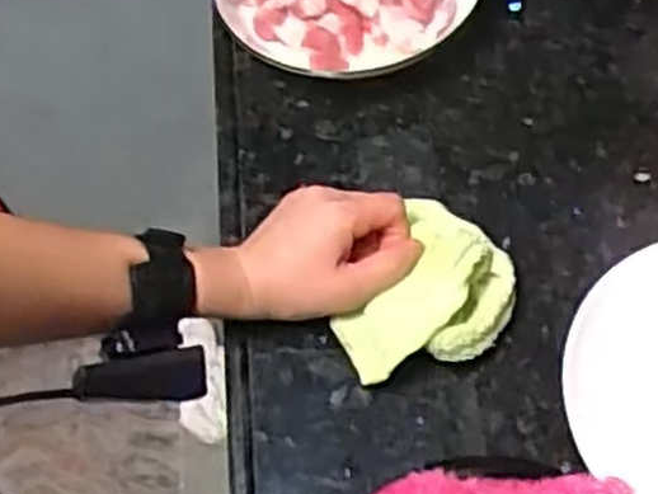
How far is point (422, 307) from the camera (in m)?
0.521
